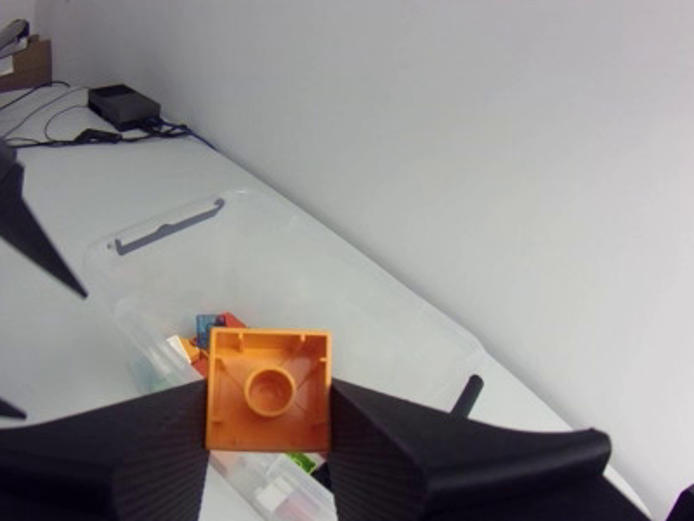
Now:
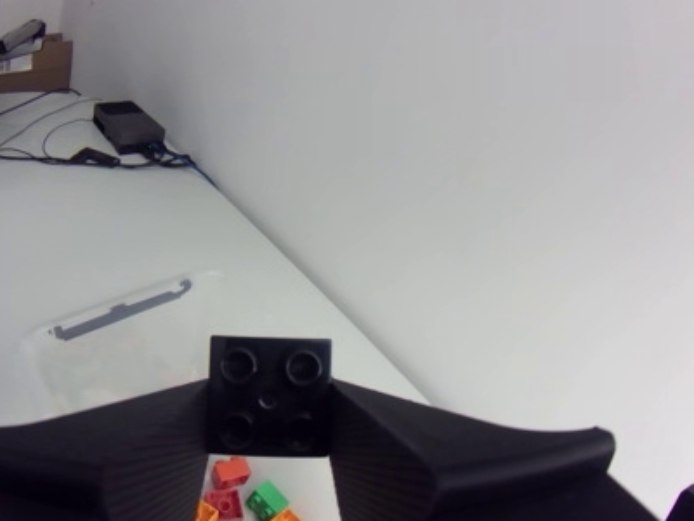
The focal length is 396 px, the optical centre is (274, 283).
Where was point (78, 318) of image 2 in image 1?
[131, 233]
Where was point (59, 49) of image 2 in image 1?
[37, 49]
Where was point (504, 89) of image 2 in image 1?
[467, 27]
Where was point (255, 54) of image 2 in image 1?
[241, 24]
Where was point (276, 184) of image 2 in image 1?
[274, 137]
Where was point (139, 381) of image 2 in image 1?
[184, 299]
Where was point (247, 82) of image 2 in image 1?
[236, 50]
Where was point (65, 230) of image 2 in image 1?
[83, 199]
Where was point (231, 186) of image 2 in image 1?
[231, 146]
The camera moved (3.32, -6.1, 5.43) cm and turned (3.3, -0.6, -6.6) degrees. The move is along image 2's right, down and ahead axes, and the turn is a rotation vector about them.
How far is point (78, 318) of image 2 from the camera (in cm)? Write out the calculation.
In image 1: (131, 233)
Lens distortion: too large to triangulate
Depth ≈ 25.6 cm
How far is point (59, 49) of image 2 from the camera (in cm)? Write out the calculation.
In image 1: (37, 49)
Lens distortion: too large to triangulate
Depth ≈ 156.5 cm
